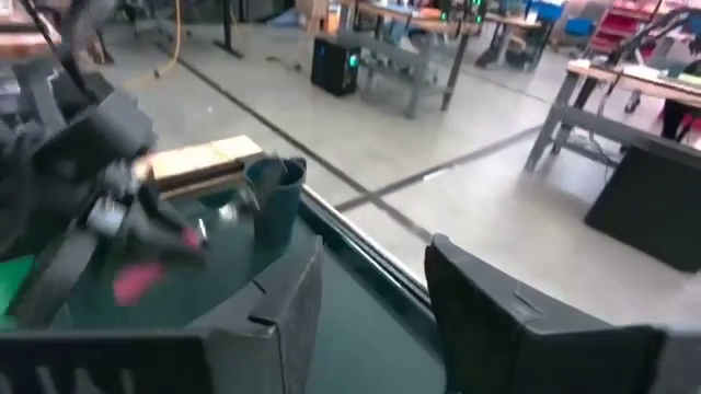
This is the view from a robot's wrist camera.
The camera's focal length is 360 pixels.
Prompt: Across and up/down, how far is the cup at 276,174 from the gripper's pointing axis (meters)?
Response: Left by 0.115 meters, down by 0.097 meters.

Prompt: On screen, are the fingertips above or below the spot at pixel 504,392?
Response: Above.

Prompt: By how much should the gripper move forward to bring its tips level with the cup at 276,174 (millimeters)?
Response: 398 millimeters.

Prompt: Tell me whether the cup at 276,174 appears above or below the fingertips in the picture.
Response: Above.

